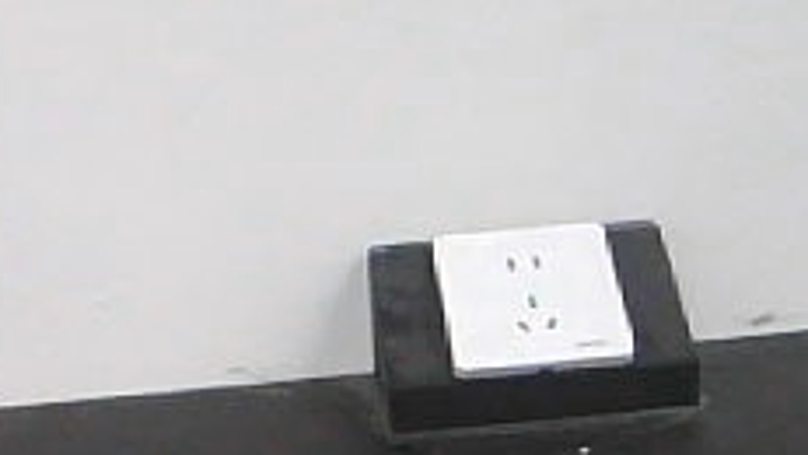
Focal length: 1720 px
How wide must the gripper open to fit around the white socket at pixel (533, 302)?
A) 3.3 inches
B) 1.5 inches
A)

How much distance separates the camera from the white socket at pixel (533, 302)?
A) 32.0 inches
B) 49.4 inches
A)

